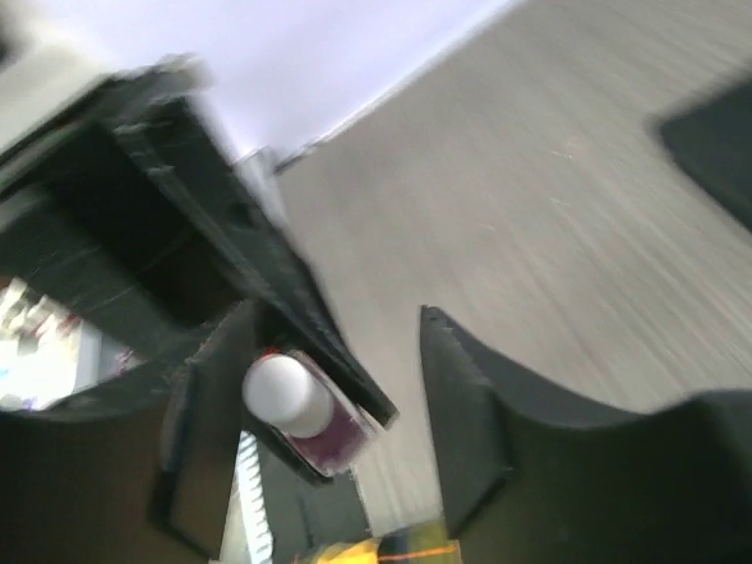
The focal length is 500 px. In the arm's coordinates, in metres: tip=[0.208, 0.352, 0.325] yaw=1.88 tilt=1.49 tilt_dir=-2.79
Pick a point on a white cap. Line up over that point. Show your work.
White cap: at (277, 391)
Spot straight below the gripper: (547, 485)
Offset right in the picture ≈ -0.001 m
Offset up in the picture ≈ -0.029 m (measured parallel to the ground, though from here the point appears above the landing spot)
Picture right, in the arm's axes = (cos(yaw), sin(yaw)) = (cos(1.88), sin(1.88)) = (-0.304, 0.953)
Picture up, in the arm's axes = (-sin(yaw), cos(yaw)) = (-0.953, -0.304)
Move = offset right · picture right + offset up · picture up = -0.001 · (-0.304, 0.953) + (-0.029) · (-0.953, -0.304) = (0.028, 0.008) m
Target = tip + move = (0.208, 0.352) + (0.028, 0.008) = (0.236, 0.360) m
Distance to move = √(0.028² + 0.008²) = 0.029 m
Lined up to begin with (within 0.02 m)? 0.029 ≥ 0.02, so no
